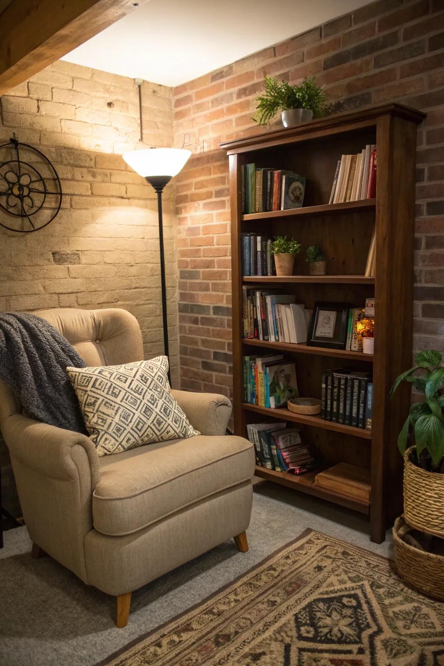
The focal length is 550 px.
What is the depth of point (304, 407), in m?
2.780
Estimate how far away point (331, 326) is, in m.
2.670
